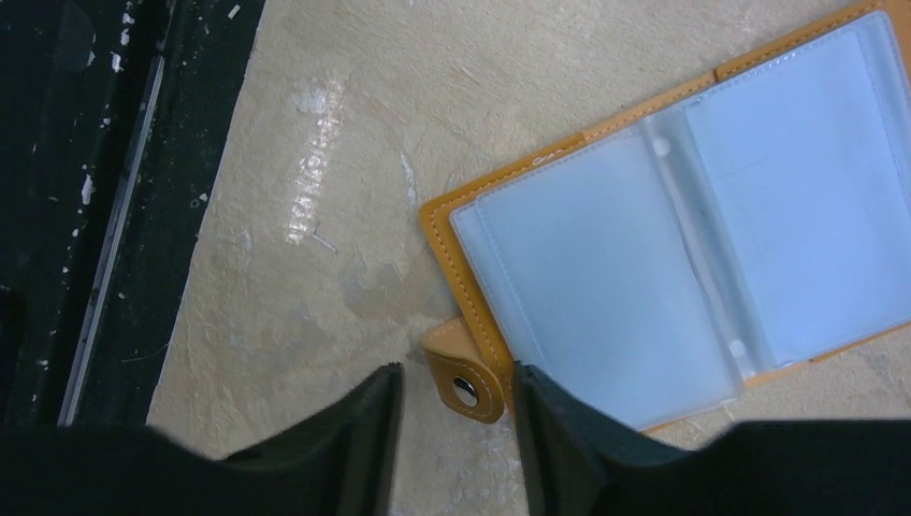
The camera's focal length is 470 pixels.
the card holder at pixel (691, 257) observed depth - 15 cm
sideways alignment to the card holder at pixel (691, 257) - right: 8 cm
